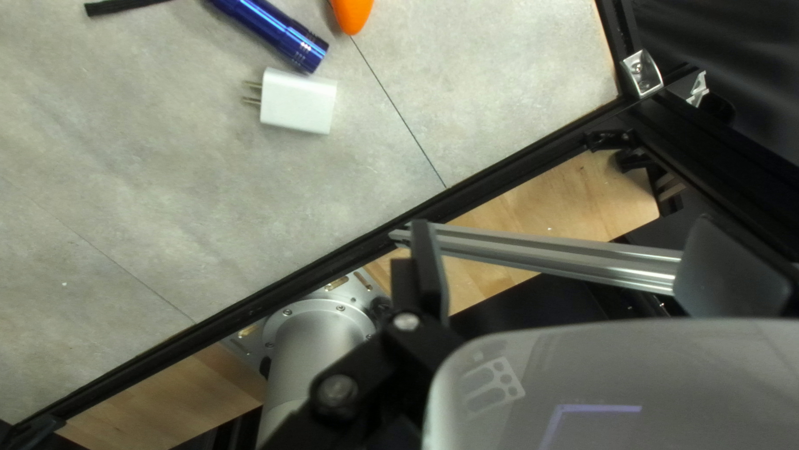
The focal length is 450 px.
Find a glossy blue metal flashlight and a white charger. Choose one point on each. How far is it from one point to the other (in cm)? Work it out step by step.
Glossy blue metal flashlight: at (309, 53), depth ≈ 31.1 cm
White charger: at (298, 97), depth ≈ 32.3 cm
Gap across the image ≈ 2.9 cm
Depth gap = 32.3 - 31.1 = 1.2 cm
Distance = sqrt(gap across the image^2 + depth gap^2) = sqrt(2.9^2 + 1.2^2) = 3.1 cm
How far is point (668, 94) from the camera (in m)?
0.34
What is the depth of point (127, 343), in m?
0.49
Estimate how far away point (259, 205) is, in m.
0.40
